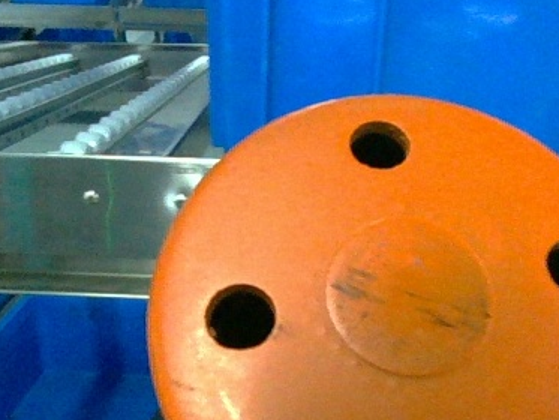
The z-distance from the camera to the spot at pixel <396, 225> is 78 mm.
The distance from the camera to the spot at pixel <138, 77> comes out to 1124 mm.
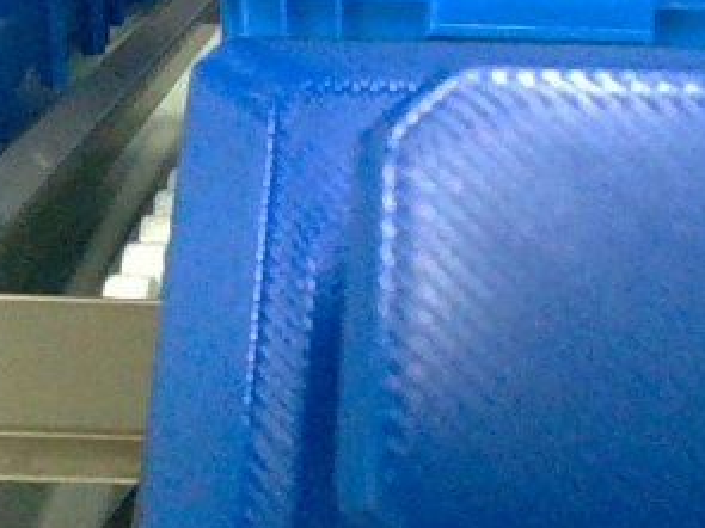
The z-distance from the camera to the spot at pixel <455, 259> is 68 mm.
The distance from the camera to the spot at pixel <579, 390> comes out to 65 mm.
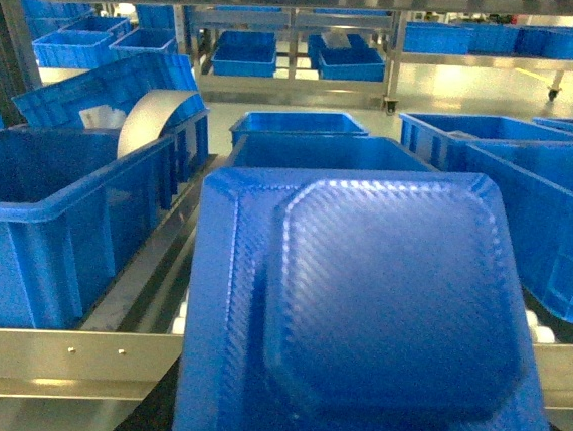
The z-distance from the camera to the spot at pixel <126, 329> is 479 mm.
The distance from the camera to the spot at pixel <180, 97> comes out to 828 mm.
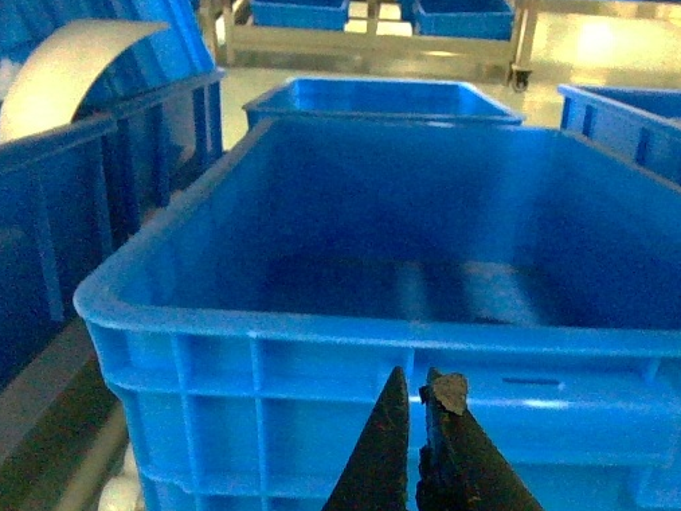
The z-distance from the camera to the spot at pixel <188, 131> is 848 mm.
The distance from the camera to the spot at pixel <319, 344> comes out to 177 mm.
